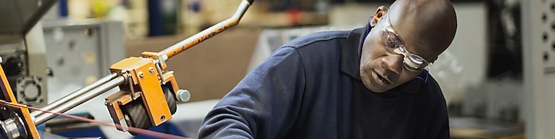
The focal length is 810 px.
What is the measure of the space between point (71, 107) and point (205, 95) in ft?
11.9

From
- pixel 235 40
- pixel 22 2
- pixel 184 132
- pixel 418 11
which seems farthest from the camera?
pixel 235 40

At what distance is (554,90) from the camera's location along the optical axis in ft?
10.9

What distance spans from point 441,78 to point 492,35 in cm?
136

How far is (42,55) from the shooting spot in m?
2.48

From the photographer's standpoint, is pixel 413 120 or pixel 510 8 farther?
pixel 510 8

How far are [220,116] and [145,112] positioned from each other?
0.18 m

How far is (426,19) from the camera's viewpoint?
161 cm

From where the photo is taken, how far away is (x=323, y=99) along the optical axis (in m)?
1.82

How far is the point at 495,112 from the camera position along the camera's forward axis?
6099mm

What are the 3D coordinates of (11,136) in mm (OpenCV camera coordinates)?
(-541, 136, 1637)

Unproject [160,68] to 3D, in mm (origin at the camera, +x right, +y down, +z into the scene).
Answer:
(-254, -3, 1761)

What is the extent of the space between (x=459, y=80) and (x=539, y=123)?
2.84 meters

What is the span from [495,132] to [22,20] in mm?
4075

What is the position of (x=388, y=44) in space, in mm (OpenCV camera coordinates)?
(232, -52, 1693)

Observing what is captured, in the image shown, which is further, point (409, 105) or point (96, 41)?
point (96, 41)

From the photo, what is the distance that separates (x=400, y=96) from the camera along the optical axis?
1.86 metres

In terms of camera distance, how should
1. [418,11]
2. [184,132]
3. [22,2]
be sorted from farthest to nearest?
[184,132] → [22,2] → [418,11]

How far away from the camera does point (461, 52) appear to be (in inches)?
250

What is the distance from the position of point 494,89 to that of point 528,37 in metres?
2.97

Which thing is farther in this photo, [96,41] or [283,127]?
[96,41]

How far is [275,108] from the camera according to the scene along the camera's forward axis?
1.73m

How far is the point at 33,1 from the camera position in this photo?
2.25m
